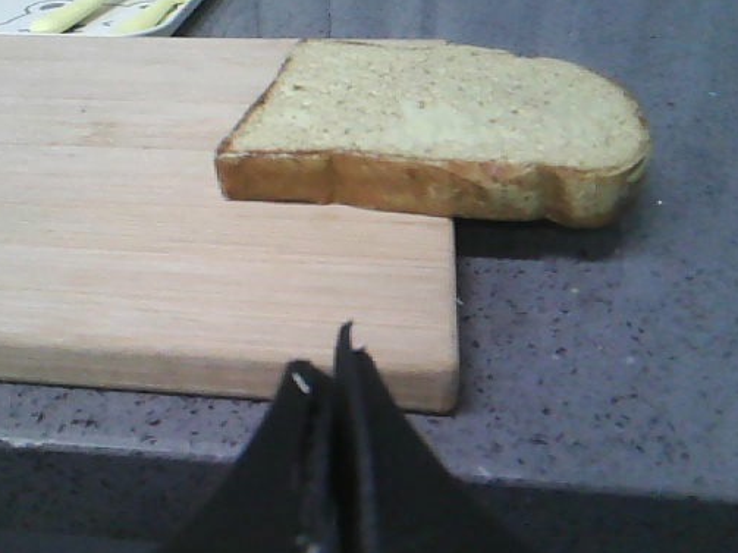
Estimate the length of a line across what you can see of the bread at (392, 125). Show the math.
Actual span: about 13.9 cm
Edges: (247, 114), (648, 146)
Span in the image = sqrt((648 - 247)^2 + (146 - 114)^2) = 402 px
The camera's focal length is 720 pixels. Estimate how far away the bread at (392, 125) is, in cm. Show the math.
Depth = focal length * actual span / span in the image = 720 * 13.9 / 402 = 24.9 cm
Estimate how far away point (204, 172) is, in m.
0.27
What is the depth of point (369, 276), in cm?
21.2
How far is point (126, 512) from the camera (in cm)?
18.9
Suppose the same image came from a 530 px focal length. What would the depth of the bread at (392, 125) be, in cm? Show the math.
Depth = focal length * actual span / span in the image = 530 * 13.9 / 402 = 18.3 cm
